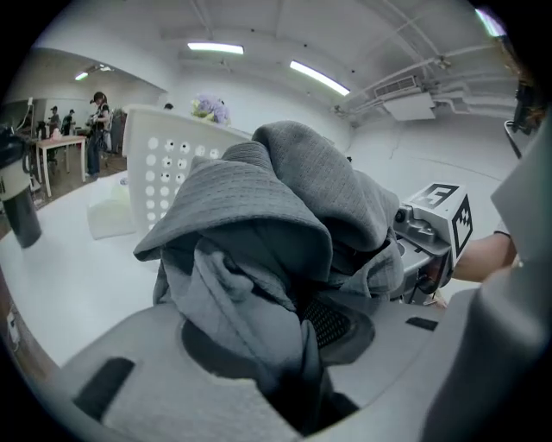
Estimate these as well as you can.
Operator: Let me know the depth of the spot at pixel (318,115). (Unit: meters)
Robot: 3.12
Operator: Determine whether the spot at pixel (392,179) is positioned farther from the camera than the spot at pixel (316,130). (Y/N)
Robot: N
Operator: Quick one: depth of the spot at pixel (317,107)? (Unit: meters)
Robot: 3.01
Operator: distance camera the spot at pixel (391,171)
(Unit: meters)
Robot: 2.06
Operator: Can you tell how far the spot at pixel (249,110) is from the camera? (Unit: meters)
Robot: 3.01
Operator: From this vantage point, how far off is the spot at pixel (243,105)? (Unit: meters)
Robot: 2.92
